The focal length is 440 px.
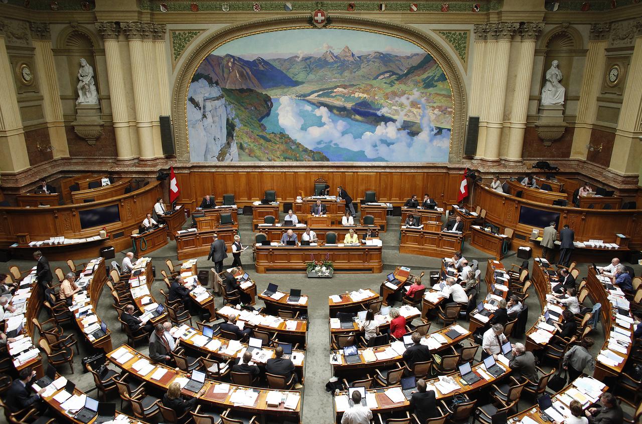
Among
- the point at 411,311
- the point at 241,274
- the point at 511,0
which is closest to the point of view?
the point at 411,311

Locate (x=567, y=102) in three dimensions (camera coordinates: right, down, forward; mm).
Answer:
(10502, -4648, 18891)

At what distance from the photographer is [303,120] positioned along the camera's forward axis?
19938 millimetres

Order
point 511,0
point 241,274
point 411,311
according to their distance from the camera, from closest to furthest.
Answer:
point 411,311
point 241,274
point 511,0

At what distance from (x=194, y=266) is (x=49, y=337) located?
4366 millimetres

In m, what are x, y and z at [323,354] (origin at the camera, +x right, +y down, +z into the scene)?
(0.05, 3.47, 10.77)

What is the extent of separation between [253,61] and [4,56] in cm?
908

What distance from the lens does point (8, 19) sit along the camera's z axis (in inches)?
644

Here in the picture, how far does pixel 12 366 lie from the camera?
921 centimetres

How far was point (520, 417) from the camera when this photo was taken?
25.4ft

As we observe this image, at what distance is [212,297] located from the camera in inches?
475

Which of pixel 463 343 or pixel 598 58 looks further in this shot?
pixel 598 58

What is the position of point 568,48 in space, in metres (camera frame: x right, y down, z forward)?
(10.26, -6.78, 18.42)

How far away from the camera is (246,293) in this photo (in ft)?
41.8

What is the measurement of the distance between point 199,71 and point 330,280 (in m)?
11.1

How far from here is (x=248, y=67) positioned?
19312 millimetres

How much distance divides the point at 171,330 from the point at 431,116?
1467 cm

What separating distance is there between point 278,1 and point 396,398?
16.0 meters

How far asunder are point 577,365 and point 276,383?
6.04 m

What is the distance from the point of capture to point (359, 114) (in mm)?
19922

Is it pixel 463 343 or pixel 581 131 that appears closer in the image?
pixel 463 343

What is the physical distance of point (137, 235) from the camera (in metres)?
15.8

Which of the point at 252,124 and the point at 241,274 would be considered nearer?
the point at 241,274
